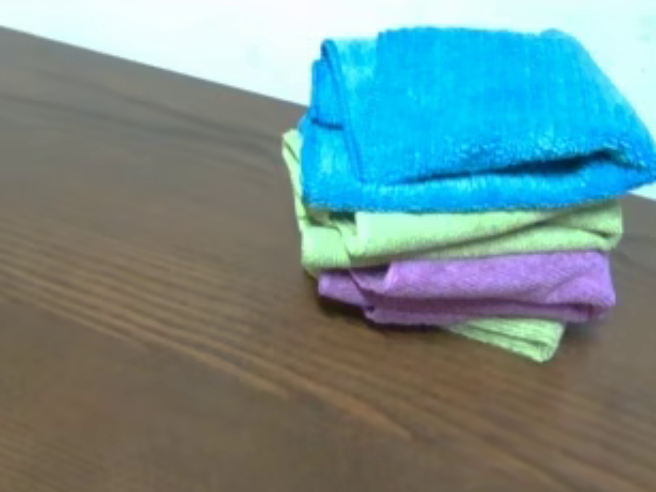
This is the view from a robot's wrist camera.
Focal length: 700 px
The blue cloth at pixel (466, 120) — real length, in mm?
159 millimetres.

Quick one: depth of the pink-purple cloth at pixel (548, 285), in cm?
34.5 centimetres.

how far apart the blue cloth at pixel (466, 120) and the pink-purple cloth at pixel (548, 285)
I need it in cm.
9.0 centimetres.

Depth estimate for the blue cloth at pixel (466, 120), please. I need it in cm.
32.3 centimetres.

